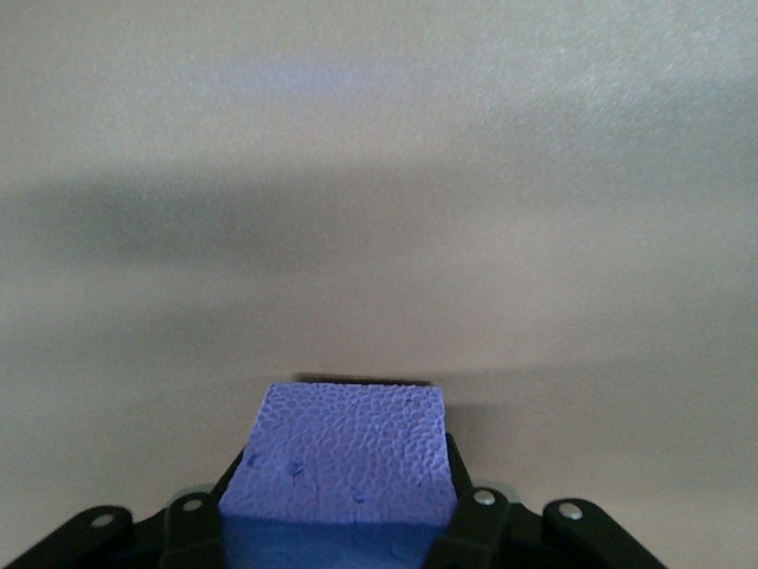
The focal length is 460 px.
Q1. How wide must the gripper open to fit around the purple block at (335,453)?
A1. 0.056m

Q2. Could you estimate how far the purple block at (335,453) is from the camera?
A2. 0.126m

